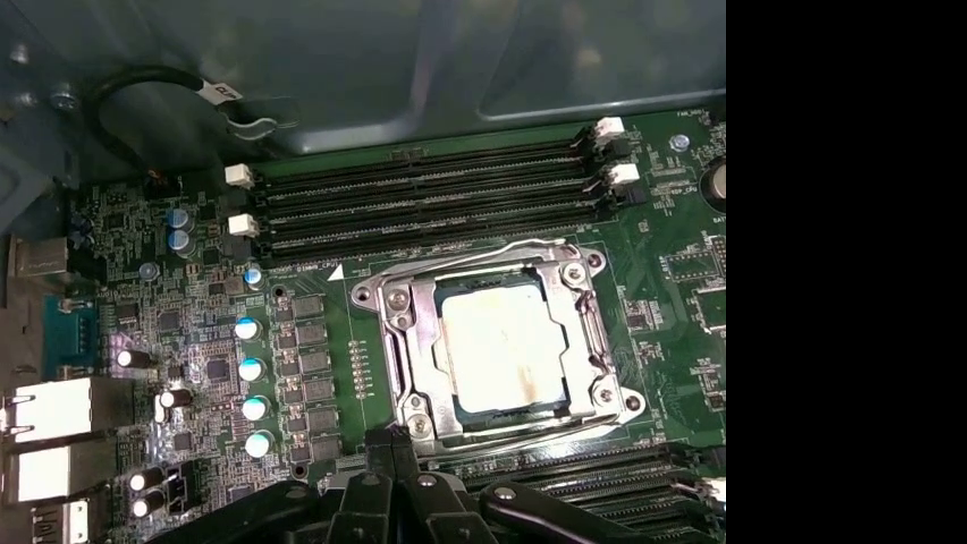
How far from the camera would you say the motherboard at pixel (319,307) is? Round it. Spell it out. seven inches
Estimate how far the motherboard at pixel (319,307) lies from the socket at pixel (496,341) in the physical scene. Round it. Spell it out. three inches
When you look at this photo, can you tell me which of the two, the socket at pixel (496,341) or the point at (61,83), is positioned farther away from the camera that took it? the socket at pixel (496,341)
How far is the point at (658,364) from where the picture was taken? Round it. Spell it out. seven inches
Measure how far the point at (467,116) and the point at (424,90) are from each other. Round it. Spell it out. one inch
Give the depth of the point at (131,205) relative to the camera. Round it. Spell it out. seven inches
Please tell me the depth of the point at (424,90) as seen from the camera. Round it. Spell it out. six inches
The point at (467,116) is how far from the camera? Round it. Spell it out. seven inches
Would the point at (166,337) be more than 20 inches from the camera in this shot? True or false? false
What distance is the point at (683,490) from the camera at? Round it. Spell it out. six inches
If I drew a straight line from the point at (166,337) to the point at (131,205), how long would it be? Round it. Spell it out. two inches
